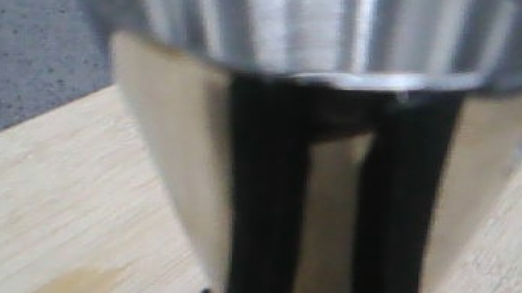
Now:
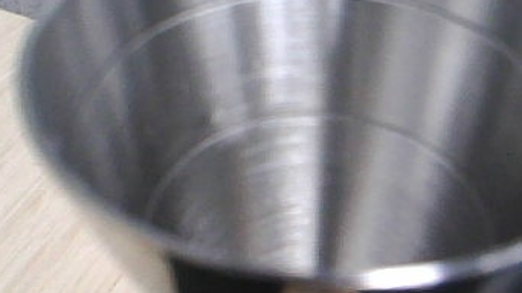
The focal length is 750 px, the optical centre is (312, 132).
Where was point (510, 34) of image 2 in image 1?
moved
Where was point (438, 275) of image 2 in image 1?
moved
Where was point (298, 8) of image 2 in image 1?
moved
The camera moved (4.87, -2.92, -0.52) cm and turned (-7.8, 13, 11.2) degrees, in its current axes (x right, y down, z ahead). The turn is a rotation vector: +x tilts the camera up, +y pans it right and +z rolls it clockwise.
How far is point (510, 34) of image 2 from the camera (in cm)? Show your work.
In image 1: it moved, so can't triangulate
Depth ≈ 9.3 cm
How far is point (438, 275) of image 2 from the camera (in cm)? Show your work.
In image 1: it moved, so can't triangulate
Depth ≈ 5.8 cm
